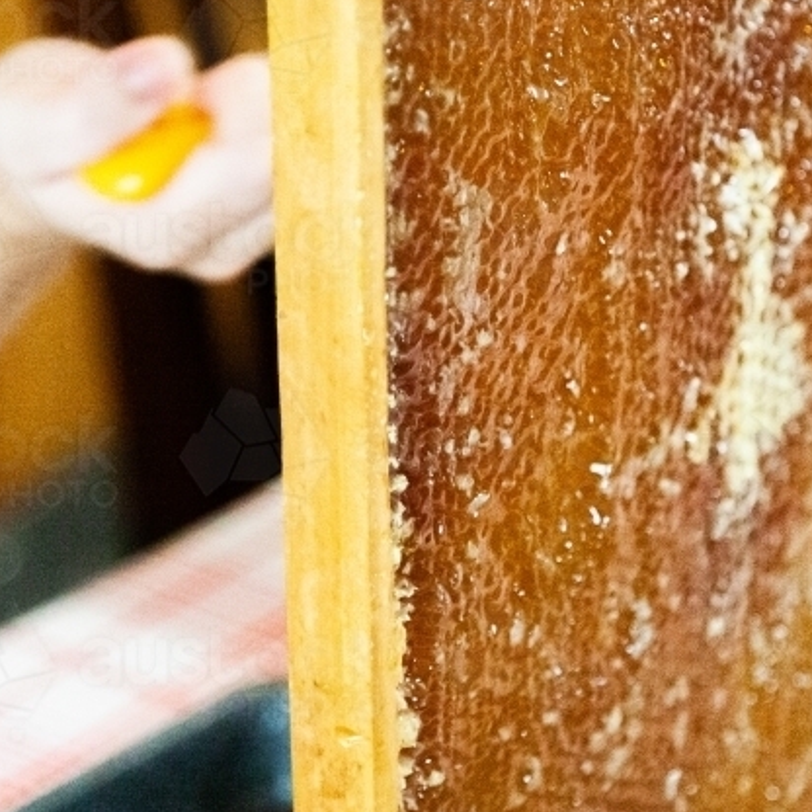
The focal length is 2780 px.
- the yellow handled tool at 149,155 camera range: 1.2 m
